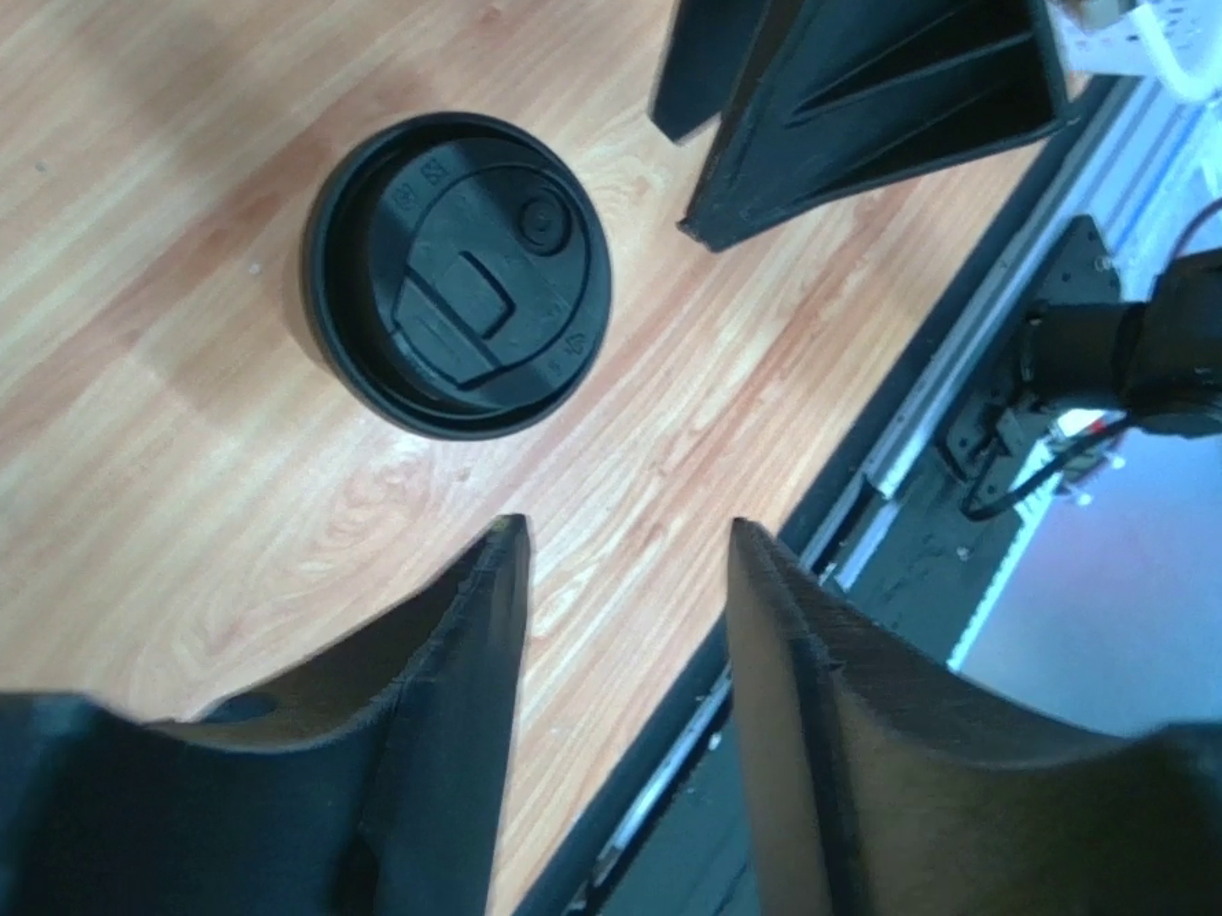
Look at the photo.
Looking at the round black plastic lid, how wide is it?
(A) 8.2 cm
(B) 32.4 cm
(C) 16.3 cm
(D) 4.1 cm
A
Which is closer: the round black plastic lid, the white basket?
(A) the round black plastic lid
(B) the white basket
A
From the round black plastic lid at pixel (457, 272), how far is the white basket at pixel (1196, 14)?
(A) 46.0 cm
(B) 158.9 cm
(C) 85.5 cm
A
